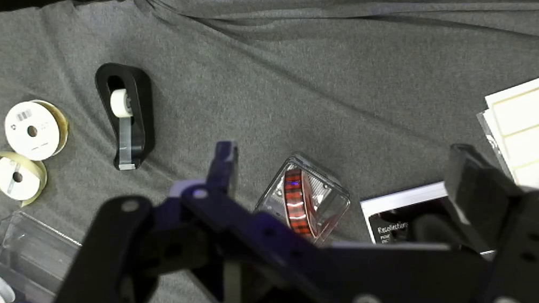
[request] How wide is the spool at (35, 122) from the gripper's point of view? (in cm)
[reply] Best guess: 11.0 cm.
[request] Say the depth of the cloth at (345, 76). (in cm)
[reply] 59.0 cm, roughly.
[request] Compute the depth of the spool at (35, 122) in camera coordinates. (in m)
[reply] Its depth is about 0.655 m.
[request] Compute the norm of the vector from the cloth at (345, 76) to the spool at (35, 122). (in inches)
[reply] Straight line: 20.2 in.
